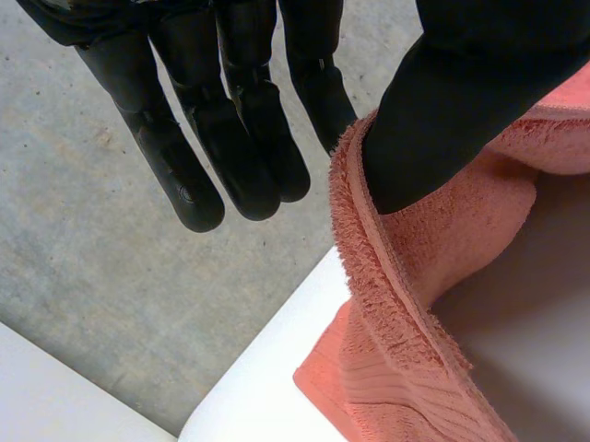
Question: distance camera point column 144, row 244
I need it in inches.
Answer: Depth: 23.6 in.

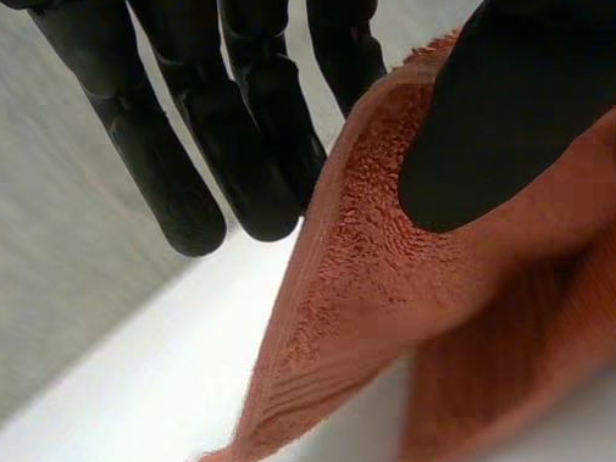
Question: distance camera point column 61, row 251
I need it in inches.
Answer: Depth: 21.5 in.

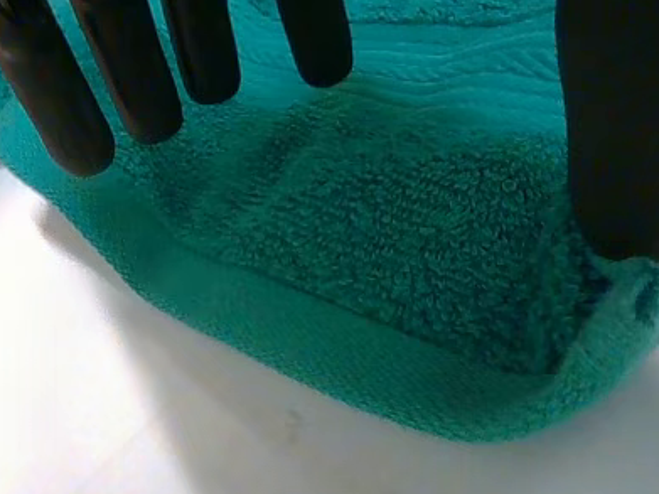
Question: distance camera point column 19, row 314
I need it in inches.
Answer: Depth: 7.3 in.

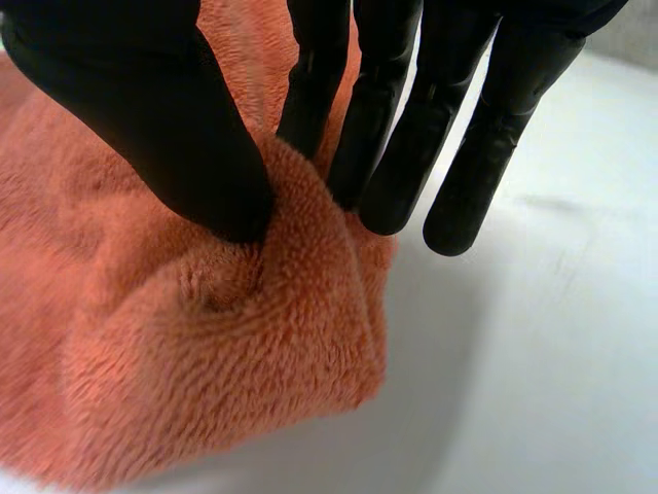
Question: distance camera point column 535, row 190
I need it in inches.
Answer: Depth: 9.8 in.

